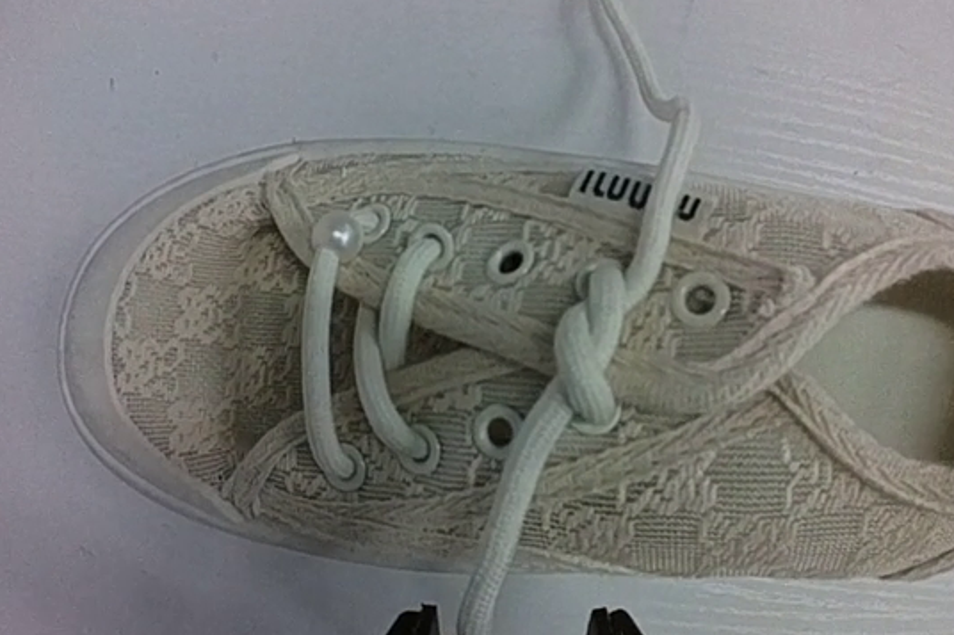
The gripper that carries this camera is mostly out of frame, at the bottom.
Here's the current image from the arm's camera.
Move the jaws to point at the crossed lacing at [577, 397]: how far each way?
Right 0.8 centimeters; up 4.1 centimeters.
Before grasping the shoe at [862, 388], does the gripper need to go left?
No.
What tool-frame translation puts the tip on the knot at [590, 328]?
Right 1.0 centimeters; up 4.8 centimeters; forward 1.8 centimeters.
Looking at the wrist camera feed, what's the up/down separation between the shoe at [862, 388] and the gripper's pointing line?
Up 3.0 centimeters.
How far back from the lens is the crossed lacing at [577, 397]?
8.6 centimeters.
